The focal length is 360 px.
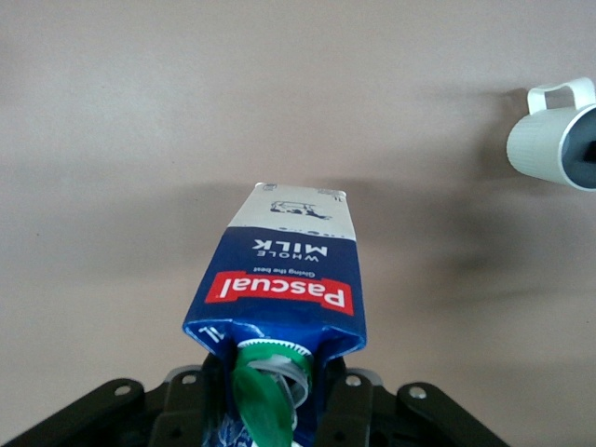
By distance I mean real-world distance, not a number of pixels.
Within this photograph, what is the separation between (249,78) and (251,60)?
0.020 metres

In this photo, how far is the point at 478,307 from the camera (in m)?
0.487

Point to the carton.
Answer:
(284, 280)

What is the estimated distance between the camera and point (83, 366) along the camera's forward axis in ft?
1.691

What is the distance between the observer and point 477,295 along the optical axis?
48.2cm

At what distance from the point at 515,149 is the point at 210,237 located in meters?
0.382

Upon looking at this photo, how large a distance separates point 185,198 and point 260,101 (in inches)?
5.94

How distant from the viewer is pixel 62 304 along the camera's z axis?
1.609 ft

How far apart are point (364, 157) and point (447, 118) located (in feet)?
0.349

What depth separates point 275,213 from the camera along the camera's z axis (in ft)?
0.712

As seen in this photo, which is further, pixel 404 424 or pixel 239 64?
pixel 239 64

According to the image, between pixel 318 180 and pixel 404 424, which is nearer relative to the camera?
pixel 404 424

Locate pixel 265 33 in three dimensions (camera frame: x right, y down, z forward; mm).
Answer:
(-39, -218, 401)

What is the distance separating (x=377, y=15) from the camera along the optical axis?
39.6 centimetres

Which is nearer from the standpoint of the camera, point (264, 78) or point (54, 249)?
point (264, 78)

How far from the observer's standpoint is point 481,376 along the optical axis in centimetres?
51.5

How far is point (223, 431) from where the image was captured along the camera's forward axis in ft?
0.431

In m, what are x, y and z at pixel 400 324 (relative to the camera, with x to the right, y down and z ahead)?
(0.137, 0.133, 0.494)
